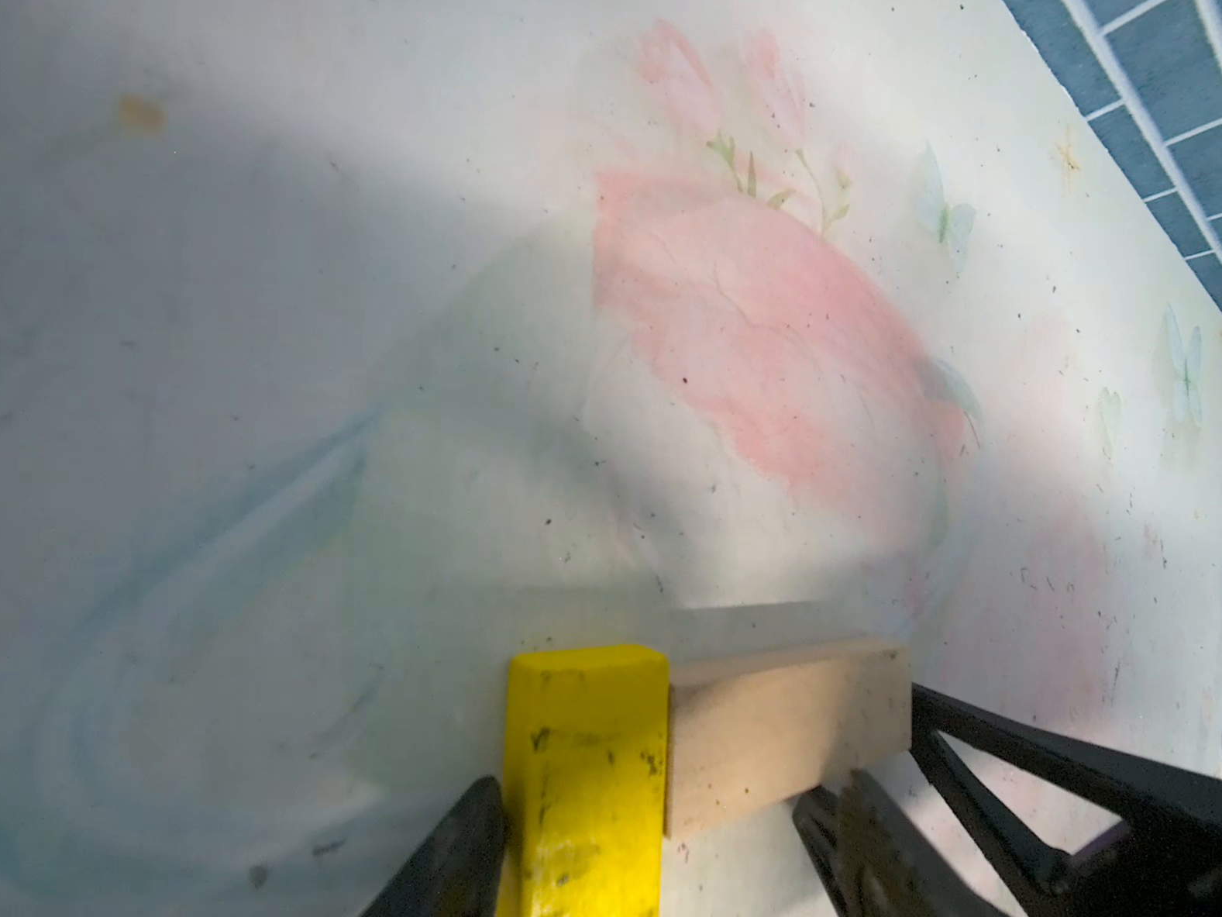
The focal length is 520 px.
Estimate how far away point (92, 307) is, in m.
0.07
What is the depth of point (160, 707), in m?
0.07
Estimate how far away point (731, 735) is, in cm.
11.5
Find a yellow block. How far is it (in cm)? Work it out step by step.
Pixel: (588, 698)
Edge pixels: (503, 778), (665, 784)
Size in the image = √((665 − 503)² + (784 − 778)²) = 162 px
Actual size ≈ 3.1 cm
Depth = focal length × actual size / size in the image = 520 × 3.1 / 162 = 10.0 cm
